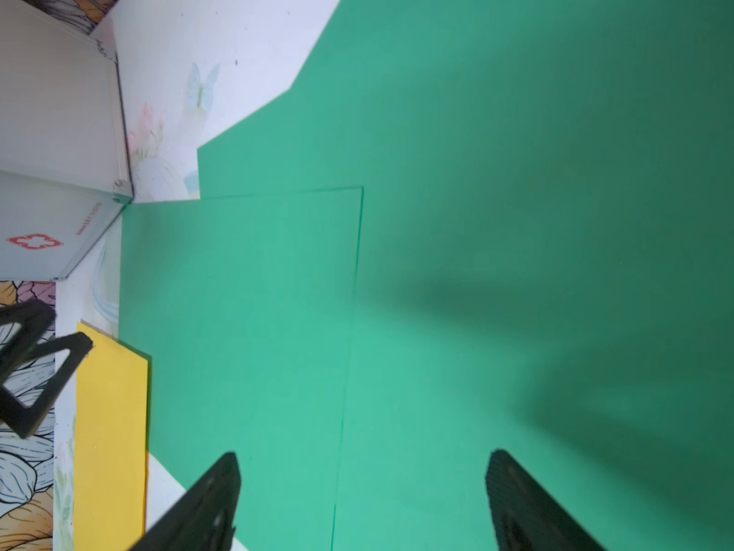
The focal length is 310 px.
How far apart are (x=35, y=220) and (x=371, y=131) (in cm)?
34.5

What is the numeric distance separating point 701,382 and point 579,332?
0.030 meters

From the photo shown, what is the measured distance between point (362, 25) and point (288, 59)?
53mm

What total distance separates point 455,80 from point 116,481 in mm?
457

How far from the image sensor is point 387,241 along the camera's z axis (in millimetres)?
144

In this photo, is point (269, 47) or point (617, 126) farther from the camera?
point (269, 47)

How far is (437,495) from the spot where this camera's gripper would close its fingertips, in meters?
0.057

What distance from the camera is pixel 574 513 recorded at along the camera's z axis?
0.102m

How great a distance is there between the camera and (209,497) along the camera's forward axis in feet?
0.238

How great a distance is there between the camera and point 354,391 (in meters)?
0.153

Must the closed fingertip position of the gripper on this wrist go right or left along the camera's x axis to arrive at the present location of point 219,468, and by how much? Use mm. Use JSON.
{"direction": "left", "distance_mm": 40}

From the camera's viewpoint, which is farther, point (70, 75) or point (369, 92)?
point (70, 75)

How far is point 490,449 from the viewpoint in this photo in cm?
11.7

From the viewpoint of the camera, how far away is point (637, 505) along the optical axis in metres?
0.093

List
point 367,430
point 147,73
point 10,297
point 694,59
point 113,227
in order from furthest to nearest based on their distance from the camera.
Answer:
point 10,297, point 113,227, point 147,73, point 367,430, point 694,59

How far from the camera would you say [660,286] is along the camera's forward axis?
0.304 feet

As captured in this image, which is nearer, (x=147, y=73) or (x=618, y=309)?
(x=618, y=309)

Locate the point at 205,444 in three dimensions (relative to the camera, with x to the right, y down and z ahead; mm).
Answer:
(-123, 119, 228)

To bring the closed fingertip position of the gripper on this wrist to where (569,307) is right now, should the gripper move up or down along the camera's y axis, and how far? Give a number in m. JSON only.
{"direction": "up", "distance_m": 0.044}

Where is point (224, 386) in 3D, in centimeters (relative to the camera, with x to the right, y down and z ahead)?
(-10.1, 7.3, 21.5)

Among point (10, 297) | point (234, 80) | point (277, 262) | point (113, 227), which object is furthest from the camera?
point (10, 297)

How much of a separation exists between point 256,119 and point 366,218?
10.9cm

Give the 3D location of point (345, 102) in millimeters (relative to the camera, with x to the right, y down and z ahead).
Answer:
(-11, -82, 160)

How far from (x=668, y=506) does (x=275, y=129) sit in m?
0.229

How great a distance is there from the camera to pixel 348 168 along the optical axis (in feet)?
0.518

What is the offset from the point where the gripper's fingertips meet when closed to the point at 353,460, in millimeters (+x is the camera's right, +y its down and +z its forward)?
(-7, 33, 60)

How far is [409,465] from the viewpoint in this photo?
0.136 metres
